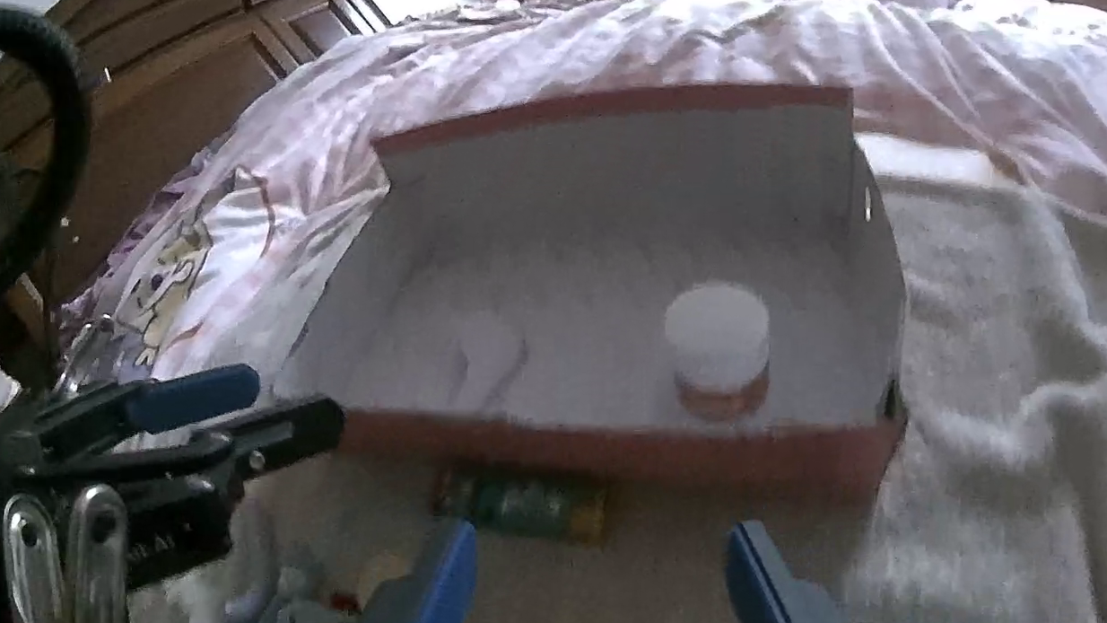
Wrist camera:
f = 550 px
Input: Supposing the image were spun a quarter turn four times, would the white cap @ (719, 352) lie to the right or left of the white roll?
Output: Right
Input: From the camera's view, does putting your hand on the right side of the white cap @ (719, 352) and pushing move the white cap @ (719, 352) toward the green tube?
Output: Yes
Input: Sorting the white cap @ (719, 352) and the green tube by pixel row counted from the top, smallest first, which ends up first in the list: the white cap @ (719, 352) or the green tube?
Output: The white cap
